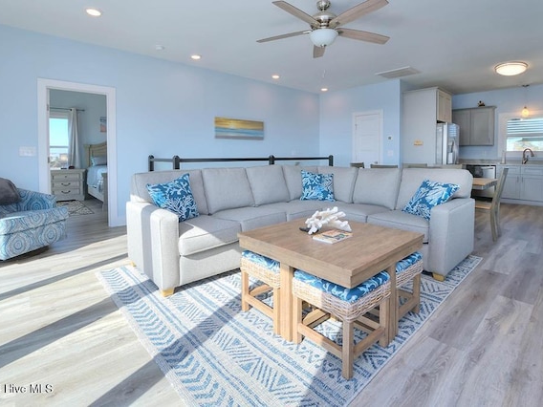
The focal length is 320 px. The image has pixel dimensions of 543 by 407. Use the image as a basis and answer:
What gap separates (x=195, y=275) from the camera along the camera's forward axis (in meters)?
2.59

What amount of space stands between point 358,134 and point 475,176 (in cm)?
267

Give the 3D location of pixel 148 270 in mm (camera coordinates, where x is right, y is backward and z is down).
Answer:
(-1008, -2612, 553)

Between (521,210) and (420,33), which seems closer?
(420,33)

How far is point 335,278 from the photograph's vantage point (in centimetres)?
158

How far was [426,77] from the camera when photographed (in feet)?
19.8

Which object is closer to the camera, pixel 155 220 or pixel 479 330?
pixel 479 330

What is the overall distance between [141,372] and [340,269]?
1105 millimetres

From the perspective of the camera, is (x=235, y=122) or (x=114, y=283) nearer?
(x=114, y=283)

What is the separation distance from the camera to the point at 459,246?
2.95 metres

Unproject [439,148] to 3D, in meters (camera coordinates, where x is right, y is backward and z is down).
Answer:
(3.27, -6.23, -1.07)

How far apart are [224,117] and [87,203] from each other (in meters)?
3.78

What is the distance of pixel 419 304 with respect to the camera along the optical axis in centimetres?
218

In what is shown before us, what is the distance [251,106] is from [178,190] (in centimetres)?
383

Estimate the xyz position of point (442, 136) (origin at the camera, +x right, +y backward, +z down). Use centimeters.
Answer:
(331, -620, -131)

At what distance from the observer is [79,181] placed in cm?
766

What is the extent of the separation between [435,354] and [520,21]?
389 centimetres

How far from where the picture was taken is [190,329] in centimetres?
198

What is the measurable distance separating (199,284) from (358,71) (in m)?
4.69

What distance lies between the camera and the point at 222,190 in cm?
342

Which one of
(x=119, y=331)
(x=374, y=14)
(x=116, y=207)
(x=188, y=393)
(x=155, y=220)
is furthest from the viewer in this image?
(x=116, y=207)

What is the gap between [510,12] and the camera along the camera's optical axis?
336 centimetres

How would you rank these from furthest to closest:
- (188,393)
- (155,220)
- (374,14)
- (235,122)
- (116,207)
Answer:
(235,122) → (116,207) → (374,14) → (155,220) → (188,393)
